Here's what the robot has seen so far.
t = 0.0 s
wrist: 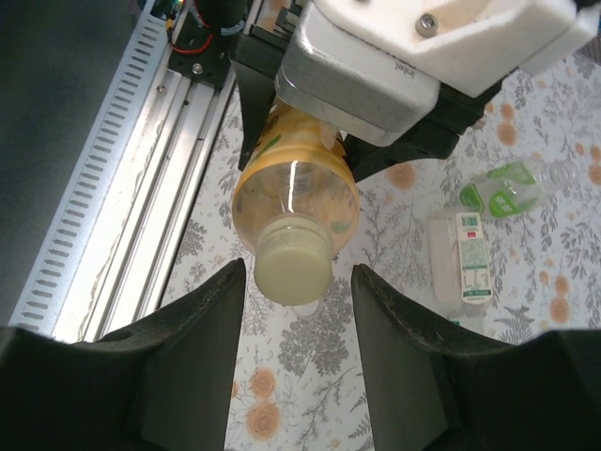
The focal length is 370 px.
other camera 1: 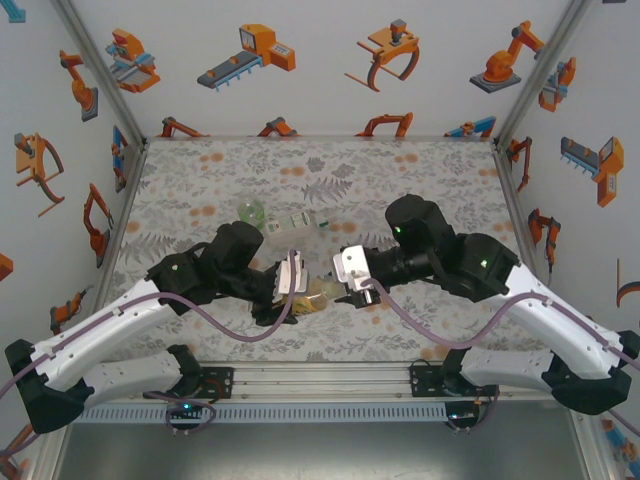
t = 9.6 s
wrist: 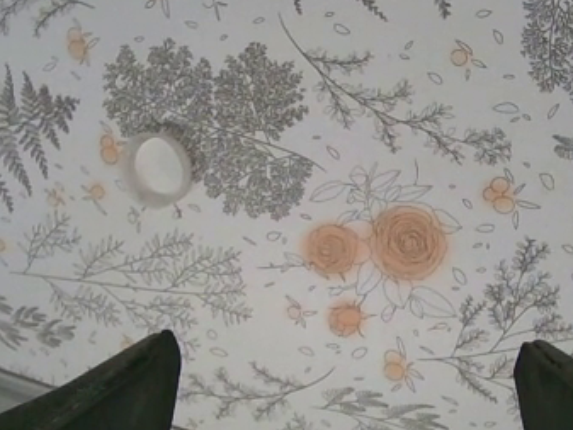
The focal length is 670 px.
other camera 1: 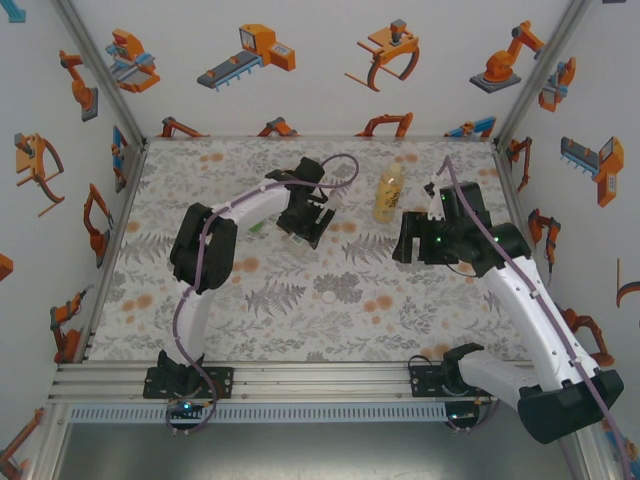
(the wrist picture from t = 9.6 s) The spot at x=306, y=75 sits 34 centimetres from the camera.
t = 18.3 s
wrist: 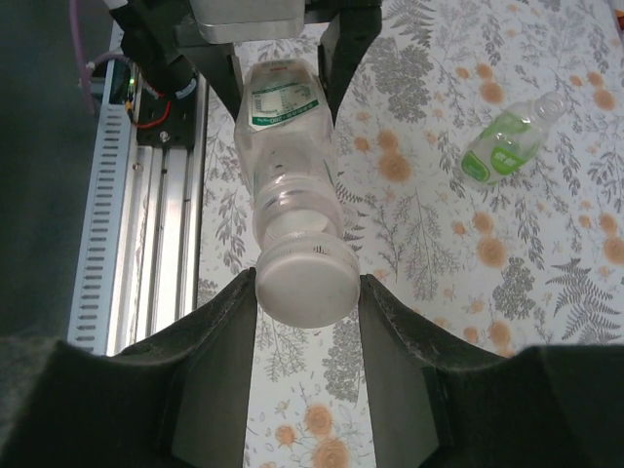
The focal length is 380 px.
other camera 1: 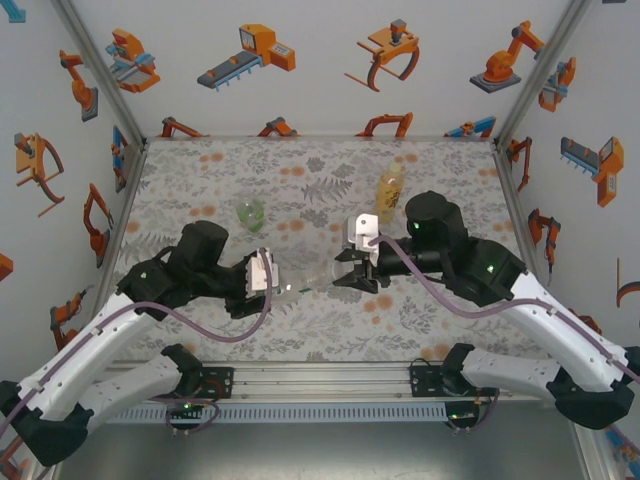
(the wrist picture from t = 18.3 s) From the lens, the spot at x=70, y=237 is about 44 centimetres away.
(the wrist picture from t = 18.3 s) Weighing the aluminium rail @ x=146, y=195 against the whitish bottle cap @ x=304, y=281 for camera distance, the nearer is the whitish bottle cap.
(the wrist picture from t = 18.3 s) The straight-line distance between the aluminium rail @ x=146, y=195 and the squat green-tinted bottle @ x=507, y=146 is 43 centimetres.
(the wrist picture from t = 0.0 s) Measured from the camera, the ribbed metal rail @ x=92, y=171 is 41 centimetres away.
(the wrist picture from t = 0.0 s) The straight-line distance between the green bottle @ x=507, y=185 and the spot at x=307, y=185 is 39 centimetres.
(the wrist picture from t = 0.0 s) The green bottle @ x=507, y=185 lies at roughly 45 centimetres from the camera.
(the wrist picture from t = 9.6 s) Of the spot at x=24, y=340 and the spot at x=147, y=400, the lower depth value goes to the spot at x=147, y=400.
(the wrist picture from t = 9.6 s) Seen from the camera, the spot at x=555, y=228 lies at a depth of 31 centimetres.
